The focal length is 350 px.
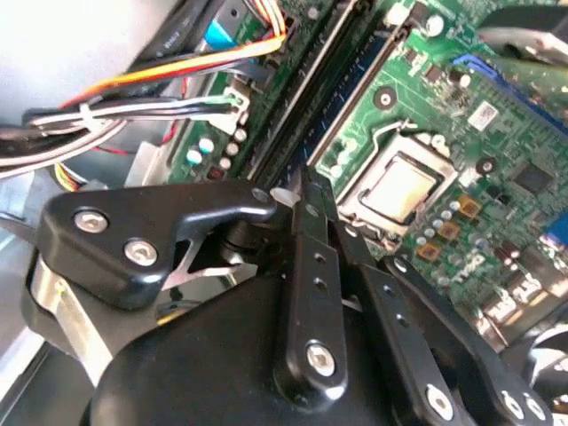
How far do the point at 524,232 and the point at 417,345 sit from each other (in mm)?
194

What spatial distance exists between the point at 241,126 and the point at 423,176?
106 mm

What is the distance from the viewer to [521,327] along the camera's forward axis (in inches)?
9.65

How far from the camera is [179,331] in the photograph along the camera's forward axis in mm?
65

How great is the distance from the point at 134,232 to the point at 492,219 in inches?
8.63

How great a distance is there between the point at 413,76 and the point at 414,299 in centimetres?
12.0

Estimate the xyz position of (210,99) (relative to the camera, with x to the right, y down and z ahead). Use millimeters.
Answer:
(-30, -46, 146)

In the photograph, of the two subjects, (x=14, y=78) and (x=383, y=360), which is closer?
(x=383, y=360)

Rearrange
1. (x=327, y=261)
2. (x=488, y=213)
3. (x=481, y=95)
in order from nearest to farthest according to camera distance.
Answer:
(x=327, y=261)
(x=481, y=95)
(x=488, y=213)

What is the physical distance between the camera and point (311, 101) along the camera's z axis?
0.576 ft

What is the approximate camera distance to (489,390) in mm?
83

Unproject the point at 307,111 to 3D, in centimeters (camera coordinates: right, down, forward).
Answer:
(1.2, -5.0, 17.8)

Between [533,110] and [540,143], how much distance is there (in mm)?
21

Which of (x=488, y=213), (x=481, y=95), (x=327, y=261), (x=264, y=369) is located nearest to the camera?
(x=264, y=369)

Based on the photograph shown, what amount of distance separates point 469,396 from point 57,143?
0.517ft

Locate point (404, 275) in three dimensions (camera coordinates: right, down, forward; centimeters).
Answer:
(4.0, 2.2, 11.7)

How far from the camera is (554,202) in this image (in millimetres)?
216

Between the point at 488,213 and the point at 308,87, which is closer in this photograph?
the point at 308,87

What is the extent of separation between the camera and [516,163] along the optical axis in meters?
0.20

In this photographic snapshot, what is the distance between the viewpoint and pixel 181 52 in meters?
0.13

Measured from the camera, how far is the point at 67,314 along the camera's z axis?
0.07 m

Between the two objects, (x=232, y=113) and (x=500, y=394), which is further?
(x=232, y=113)

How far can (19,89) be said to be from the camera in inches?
7.37
